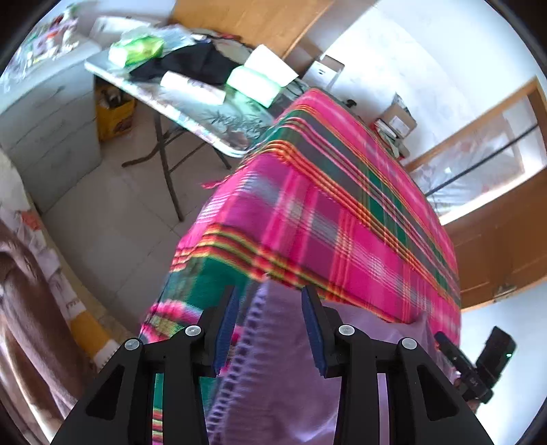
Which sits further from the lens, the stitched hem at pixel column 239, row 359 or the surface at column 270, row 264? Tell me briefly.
I'd go with the surface at column 270, row 264.

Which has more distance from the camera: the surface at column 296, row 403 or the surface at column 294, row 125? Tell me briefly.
The surface at column 294, row 125 is the farther one.

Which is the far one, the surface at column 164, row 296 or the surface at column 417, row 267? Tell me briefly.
That's the surface at column 417, row 267.

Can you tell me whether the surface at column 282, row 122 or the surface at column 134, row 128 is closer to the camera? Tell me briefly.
The surface at column 282, row 122 is closer to the camera.

